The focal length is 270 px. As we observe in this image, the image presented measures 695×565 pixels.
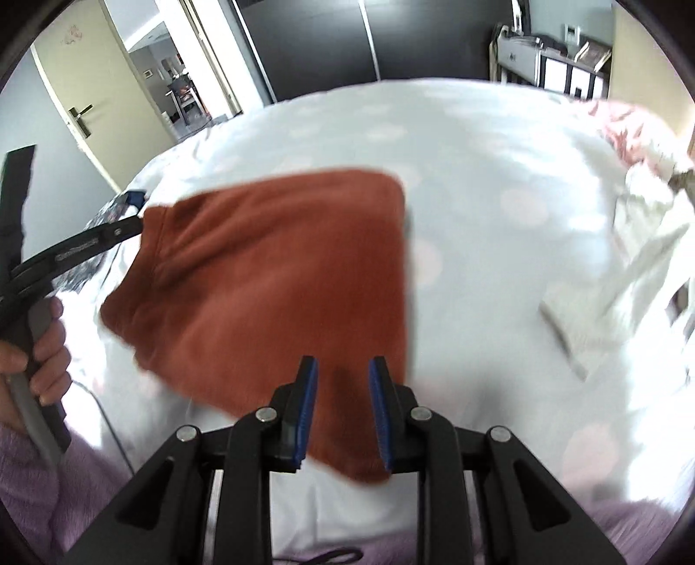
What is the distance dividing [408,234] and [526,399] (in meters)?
0.22

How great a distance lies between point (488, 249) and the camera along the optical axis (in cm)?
26.4

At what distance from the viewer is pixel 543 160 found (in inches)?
12.60

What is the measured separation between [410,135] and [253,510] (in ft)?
1.73

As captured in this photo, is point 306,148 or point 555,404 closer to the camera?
point 555,404

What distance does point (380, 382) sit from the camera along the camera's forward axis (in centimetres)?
10.0

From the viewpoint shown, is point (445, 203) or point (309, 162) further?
point (309, 162)

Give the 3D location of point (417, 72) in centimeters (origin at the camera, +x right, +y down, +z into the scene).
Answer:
(44.5, -129.7, 112.9)

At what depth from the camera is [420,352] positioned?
0.742 feet

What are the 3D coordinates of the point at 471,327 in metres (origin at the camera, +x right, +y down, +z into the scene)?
(0.121, 0.033, 0.227)

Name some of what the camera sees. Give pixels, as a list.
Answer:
- garment (278, 278)

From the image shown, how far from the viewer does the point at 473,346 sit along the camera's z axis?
0.22m

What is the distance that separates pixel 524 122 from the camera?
386mm

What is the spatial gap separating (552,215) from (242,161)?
601 millimetres

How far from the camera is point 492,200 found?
0.983 ft

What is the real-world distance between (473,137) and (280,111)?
0.58 metres

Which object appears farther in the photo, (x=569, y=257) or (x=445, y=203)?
(x=445, y=203)

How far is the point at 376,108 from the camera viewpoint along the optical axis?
0.51 metres
